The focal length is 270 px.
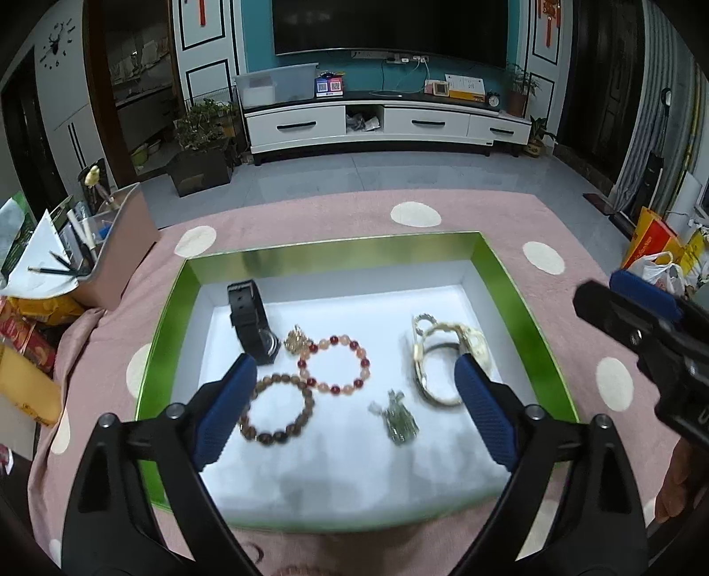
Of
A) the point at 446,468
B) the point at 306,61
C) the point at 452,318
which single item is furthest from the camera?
the point at 306,61

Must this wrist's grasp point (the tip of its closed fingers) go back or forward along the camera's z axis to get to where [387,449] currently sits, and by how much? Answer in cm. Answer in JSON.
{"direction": "forward", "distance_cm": 4.3}

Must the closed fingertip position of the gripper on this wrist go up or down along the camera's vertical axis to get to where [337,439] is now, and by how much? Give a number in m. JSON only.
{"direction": "down", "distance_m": 0.085}

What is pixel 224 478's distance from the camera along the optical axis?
0.15m

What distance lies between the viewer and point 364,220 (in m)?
0.37

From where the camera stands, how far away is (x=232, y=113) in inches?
55.42

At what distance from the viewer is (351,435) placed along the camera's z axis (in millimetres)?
182

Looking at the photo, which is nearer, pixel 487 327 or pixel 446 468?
pixel 446 468

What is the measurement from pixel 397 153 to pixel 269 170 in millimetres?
837

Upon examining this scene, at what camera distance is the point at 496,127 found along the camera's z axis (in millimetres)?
1545

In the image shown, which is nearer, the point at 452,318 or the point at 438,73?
the point at 452,318

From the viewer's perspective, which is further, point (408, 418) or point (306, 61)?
point (306, 61)

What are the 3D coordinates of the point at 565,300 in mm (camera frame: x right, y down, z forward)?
(263, 24, 264)

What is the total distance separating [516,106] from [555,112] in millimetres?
644

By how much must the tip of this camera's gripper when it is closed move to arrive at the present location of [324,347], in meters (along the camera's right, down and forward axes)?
(-0.026, 0.024, 0.104)

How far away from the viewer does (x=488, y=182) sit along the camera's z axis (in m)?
1.43

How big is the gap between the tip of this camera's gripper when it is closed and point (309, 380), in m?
0.10

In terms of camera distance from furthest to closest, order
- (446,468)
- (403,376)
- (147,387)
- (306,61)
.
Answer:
(306,61) → (403,376) → (446,468) → (147,387)

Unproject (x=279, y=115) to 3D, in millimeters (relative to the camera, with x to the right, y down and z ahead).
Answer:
(-441, -976, 1356)

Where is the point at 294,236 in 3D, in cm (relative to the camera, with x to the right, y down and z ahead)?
(-7.8, -5.8, 34.6)

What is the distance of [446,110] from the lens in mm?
1448

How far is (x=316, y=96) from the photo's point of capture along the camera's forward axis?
1.38 meters

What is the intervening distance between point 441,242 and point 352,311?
0.11 meters

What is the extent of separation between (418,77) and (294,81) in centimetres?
89.9

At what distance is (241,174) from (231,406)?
1736 mm

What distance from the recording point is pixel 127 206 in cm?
27.9

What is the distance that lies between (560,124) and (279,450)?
10.082 feet
